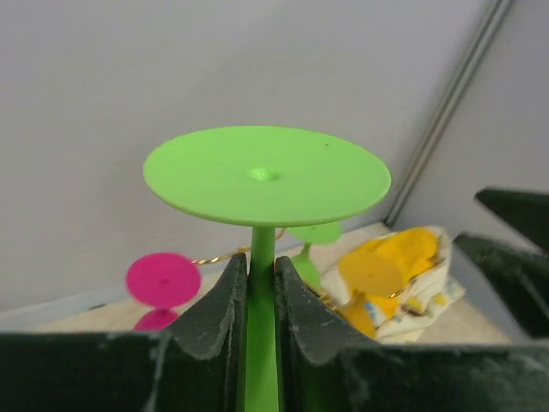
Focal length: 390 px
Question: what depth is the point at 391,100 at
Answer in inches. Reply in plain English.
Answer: Along the camera's viewing axis, the point at 391,100 is 31.0 inches out.

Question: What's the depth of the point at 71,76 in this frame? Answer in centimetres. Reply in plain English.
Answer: Looking through the camera, the point at 71,76 is about 43.7 centimetres away.

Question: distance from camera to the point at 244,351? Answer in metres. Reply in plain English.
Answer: The point at 244,351 appears at a camera distance of 0.114 metres.

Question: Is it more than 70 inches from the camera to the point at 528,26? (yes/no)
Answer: no

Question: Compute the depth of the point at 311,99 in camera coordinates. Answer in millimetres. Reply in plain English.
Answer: The point at 311,99 sits 665 millimetres from the camera.

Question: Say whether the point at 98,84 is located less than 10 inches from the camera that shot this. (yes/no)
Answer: no

